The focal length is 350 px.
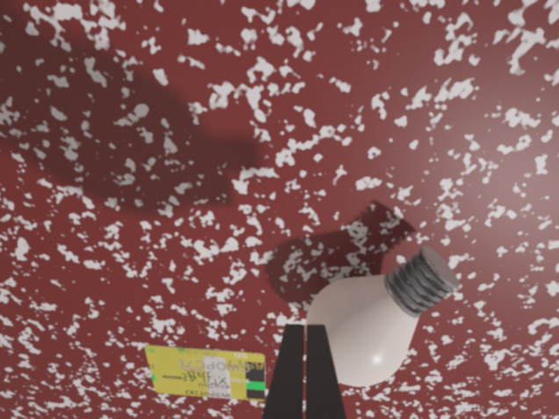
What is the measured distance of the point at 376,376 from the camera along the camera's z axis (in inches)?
6.59

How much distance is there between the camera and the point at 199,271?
0.718 feet

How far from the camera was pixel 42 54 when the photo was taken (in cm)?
16.7

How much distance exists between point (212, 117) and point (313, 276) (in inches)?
4.23

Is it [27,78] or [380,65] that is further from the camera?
[27,78]

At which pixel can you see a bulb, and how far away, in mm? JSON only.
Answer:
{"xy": [379, 315], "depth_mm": 165}

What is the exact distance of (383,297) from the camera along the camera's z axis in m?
0.167

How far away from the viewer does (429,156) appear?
0.168 metres

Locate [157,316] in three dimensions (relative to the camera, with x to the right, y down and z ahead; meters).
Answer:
(-0.081, 0.072, 0.242)

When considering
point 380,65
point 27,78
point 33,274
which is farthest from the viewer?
point 33,274

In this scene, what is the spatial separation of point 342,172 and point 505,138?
3.08 inches

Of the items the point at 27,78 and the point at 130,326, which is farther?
the point at 130,326

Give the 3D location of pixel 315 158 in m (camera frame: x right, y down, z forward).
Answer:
(0.019, -0.026, 0.176)

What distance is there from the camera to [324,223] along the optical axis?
0.193 m

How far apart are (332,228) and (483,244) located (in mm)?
85

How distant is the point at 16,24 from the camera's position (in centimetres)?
16.2

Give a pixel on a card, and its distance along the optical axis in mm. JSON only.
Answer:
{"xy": [207, 372], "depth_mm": 264}

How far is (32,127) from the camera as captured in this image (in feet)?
0.607

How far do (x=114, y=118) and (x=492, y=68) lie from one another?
0.176m
